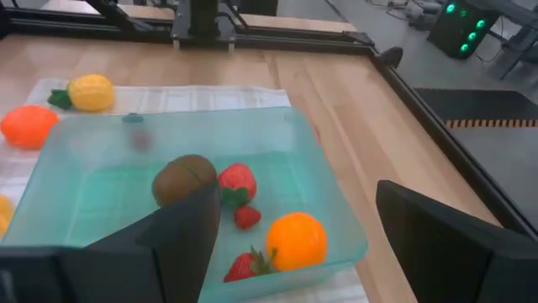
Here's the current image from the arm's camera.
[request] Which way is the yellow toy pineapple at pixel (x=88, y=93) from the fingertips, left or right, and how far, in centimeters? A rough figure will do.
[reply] left by 24
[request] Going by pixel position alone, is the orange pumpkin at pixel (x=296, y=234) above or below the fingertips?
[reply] below
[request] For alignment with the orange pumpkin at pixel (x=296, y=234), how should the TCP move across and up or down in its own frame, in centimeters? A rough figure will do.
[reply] right by 1 and down by 9
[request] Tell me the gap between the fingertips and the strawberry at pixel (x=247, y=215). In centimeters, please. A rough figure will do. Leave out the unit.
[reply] 17
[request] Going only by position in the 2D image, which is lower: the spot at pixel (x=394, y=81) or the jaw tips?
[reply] the jaw tips
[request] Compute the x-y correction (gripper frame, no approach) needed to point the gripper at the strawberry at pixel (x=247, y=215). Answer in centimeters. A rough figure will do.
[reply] left by 3 and down by 10
